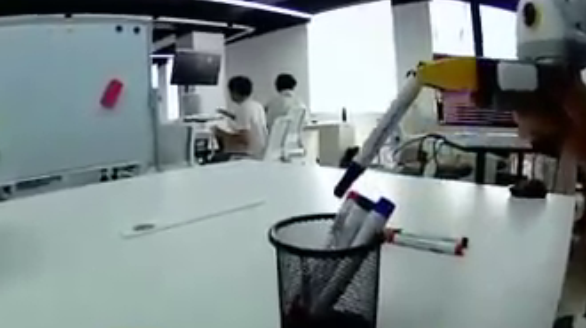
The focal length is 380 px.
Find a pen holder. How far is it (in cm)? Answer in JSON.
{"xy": [329, 286], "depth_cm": 25.5}
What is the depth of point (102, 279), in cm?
43.1
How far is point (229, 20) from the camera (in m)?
5.796
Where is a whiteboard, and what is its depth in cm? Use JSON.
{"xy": [38, 77], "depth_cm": 114.0}
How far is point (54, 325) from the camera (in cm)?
31.9
